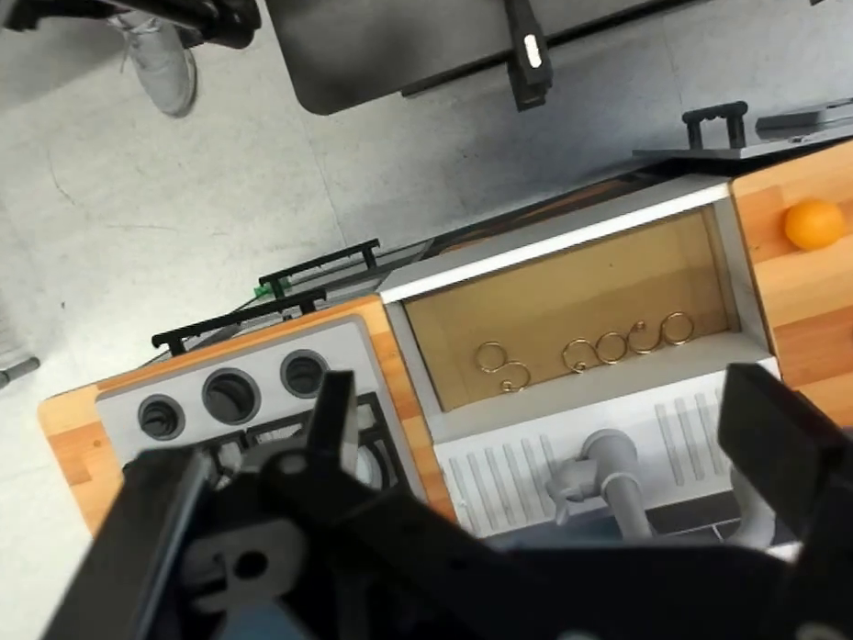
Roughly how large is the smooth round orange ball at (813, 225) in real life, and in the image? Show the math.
True size ≈ 4.5 cm
Opposite edges: (810, 199), (817, 249)
Size in pixels = √((817 - 810)² + (249 - 199)²) = 50 px
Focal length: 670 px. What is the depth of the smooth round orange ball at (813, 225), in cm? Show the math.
Distance = focal length · true size / size in pixels = 670 · 4.5 / 50 = 60.3 cm
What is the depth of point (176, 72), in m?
1.141
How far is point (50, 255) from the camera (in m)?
1.308
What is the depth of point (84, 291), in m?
1.319
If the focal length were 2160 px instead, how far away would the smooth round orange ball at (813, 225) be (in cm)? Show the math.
Distance = focal length · true size / size in pixels = 2160 · 4.5 / 50 = 194.4 cm
